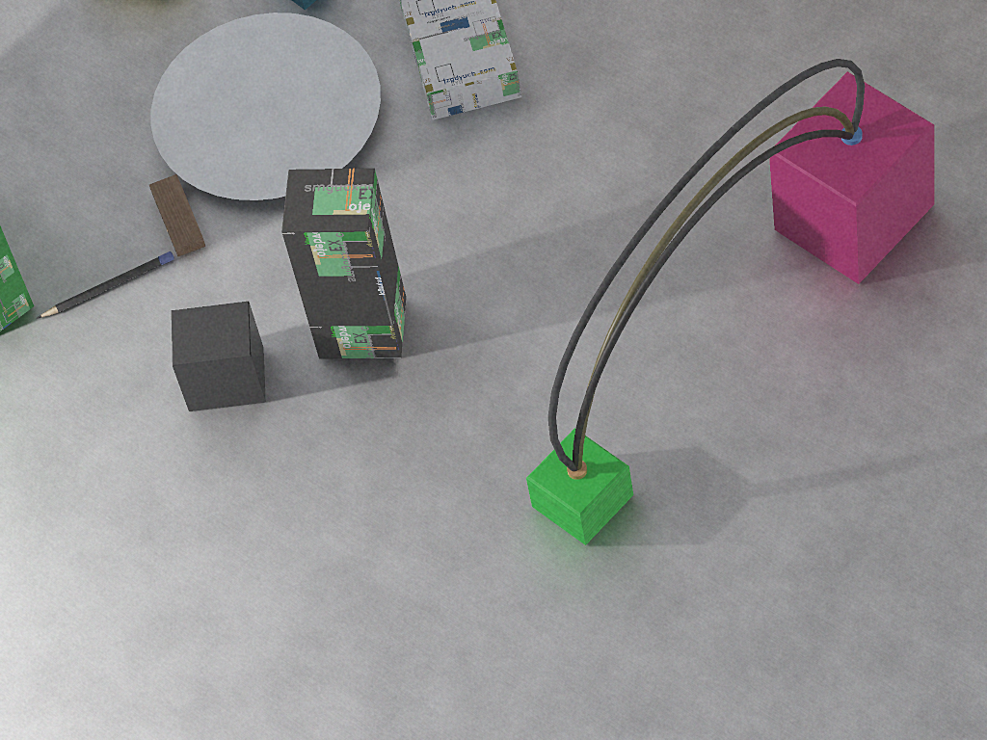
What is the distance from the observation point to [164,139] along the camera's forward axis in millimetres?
3028

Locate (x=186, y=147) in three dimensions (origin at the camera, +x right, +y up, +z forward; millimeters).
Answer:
(-282, 204, 3024)

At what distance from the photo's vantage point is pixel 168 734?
8.916 feet

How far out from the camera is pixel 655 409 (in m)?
2.831

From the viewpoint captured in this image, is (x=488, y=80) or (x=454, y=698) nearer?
(x=454, y=698)

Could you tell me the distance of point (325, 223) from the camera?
2729mm

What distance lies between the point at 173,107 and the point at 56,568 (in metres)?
0.481

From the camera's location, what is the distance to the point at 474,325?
2.899 metres

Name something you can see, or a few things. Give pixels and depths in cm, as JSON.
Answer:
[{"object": "pencil", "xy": [109, 284], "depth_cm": 295.7}]

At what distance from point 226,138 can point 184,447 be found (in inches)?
12.96

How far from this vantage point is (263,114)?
3.044 m

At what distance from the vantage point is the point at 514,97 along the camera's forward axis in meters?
3.023

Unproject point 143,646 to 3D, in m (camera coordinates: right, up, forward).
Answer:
(-0.294, -0.232, 2.765)

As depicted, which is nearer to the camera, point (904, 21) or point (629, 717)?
point (629, 717)

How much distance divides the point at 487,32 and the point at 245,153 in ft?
0.815

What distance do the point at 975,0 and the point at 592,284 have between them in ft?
1.508

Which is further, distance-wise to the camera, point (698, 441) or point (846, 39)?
point (846, 39)

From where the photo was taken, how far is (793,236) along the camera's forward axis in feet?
9.504
